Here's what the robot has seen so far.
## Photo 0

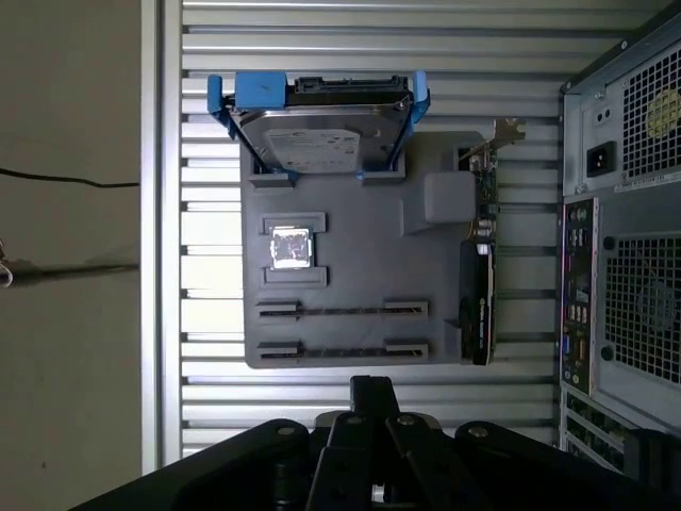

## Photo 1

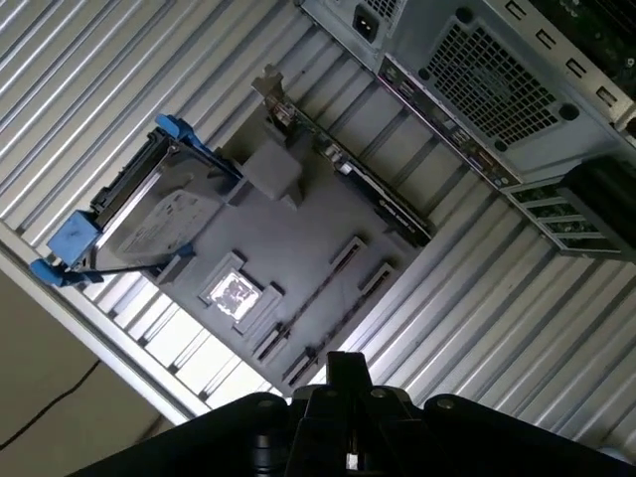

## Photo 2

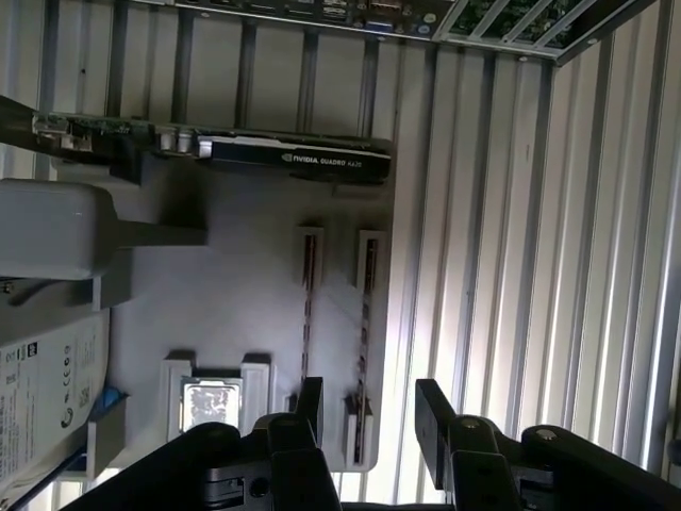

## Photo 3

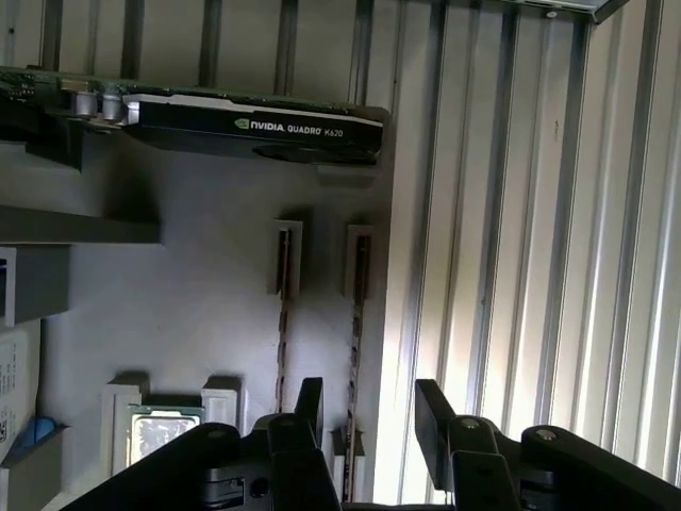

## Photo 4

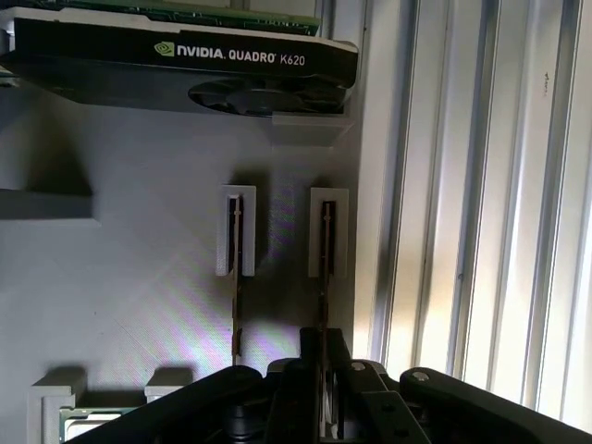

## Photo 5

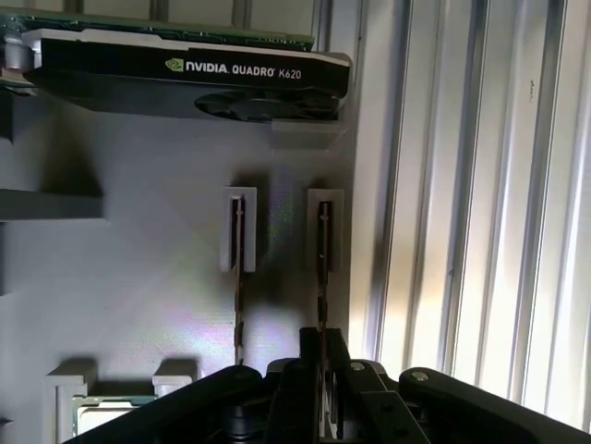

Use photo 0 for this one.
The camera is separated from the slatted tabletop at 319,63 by 0.37 metres.
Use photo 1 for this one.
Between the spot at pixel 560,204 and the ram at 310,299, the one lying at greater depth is the ram at 310,299.
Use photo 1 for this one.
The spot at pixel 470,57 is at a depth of 0.25 metres.
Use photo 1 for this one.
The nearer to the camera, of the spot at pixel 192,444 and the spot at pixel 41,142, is the spot at pixel 192,444.
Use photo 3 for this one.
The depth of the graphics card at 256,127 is 0.14 metres.
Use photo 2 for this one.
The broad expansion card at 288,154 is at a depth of 0.19 metres.
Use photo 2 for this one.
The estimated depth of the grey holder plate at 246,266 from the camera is 0.26 metres.
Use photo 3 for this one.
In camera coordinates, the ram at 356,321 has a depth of 0.22 metres.
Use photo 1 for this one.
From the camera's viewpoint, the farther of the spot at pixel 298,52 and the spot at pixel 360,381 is the spot at pixel 298,52.
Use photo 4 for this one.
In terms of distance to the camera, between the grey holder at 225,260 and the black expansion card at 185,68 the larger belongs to the grey holder.
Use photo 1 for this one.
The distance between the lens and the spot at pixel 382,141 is 0.37 metres.
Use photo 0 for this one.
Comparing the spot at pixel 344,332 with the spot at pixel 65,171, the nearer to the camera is the spot at pixel 344,332.
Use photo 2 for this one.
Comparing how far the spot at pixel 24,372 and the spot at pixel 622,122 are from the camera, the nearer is the spot at pixel 24,372.
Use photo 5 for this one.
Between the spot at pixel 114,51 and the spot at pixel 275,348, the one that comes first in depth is the spot at pixel 114,51.
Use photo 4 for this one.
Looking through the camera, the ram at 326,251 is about 0.15 metres away.
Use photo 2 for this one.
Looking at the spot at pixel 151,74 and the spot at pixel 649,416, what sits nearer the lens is the spot at pixel 151,74.
